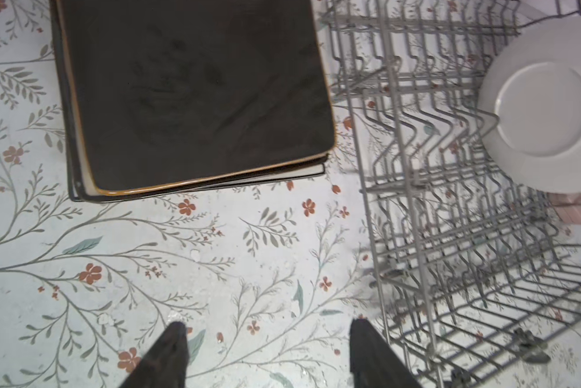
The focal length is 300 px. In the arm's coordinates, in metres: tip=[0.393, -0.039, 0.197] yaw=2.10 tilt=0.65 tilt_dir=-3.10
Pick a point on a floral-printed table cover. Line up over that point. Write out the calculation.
Floral-printed table cover: pixel (29, 288)
Spot straight below the gripper: (199, 247)
Error right in the picture ≈ -0.129 m
Error up in the picture ≈ -0.022 m
Picture right, in the arm's axes = (cos(yaw), sin(yaw)) = (cos(2.10), sin(2.10)) = (-0.505, 0.863)
Picture up, in the arm's axes = (-sin(yaw), cos(yaw)) = (-0.863, -0.505)
Move = error right × picture right + error up × picture up = -0.129 × (-0.505, 0.863) + (-0.022) × (-0.863, -0.505) = (0.084, -0.100) m
Target = tip + move = (0.393, -0.039) + (0.084, -0.100) = (0.477, -0.139) m
Length of the move = √(0.084² + (-0.100)²) = 0.131 m
Lined up already (within 0.02 m)? 0.131 ≥ 0.02, so no
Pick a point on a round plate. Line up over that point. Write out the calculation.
Round plate: pixel (575, 86)
Spot straight below the gripper: (199, 247)
Error right in the picture ≈ 0.368 m
Error up in the picture ≈ 0.148 m
Picture right, in the arm's axes = (cos(yaw), sin(yaw)) = (cos(2.10), sin(2.10)) = (-0.505, 0.863)
Picture up, in the arm's axes = (-sin(yaw), cos(yaw)) = (-0.863, -0.505)
Move = error right × picture right + error up × picture up = 0.368 × (-0.505, 0.863) + 0.148 × (-0.863, -0.505) = (-0.314, 0.243) m
Target = tip + move = (0.393, -0.039) + (-0.314, 0.243) = (0.079, 0.204) m
Length of the move = √((-0.314)² + 0.243²) = 0.397 m
Lined up already (within 0.02 m)? 0.397 ≥ 0.02, so no
